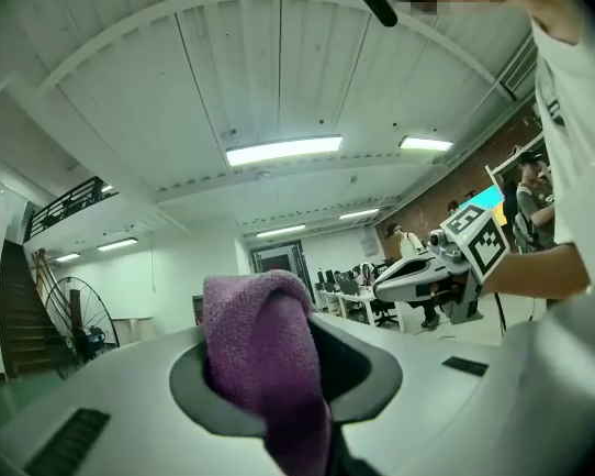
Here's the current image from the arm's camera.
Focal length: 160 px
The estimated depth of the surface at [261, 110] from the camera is 5ft.
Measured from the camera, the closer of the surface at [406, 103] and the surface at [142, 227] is the surface at [406, 103].
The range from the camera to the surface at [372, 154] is 8ft.
